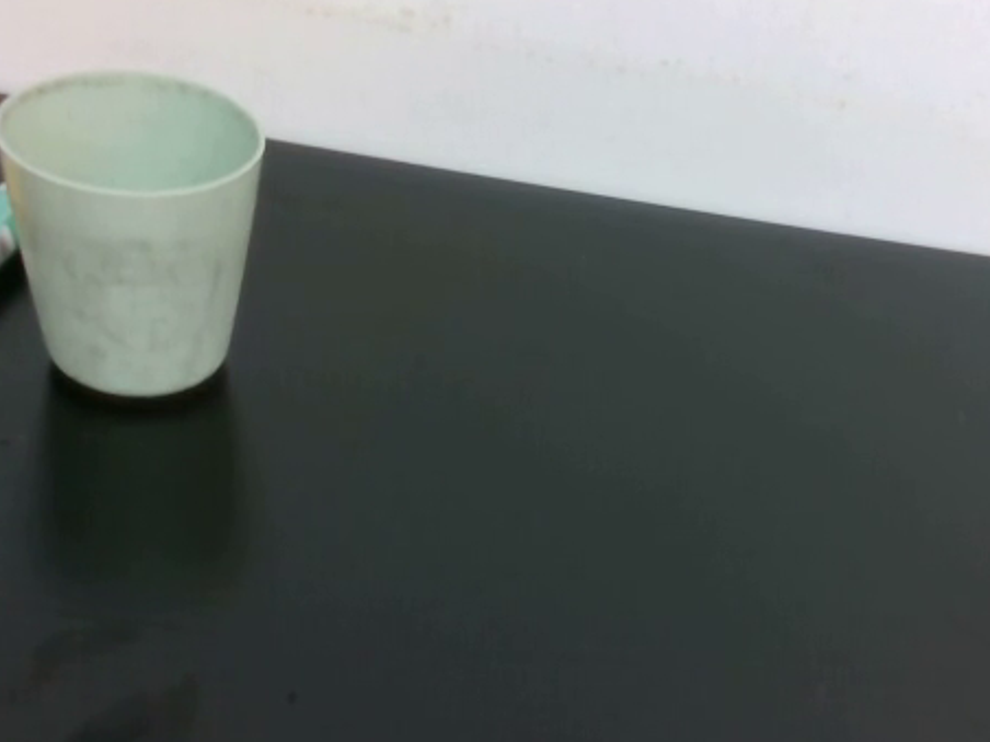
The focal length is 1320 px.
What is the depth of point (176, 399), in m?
0.462
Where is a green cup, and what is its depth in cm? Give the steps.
Location: (130, 167)
Edge pixels: (129, 73), (129, 395)
Size in pixels = 395 - 73 = 322 px
Real size ≈ 11.0 cm
Distance = focal length × real size / size in pixels = 1320 × 11.0 / 322 = 45.1 cm
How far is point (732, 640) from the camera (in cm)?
42.4
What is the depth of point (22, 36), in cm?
60.1
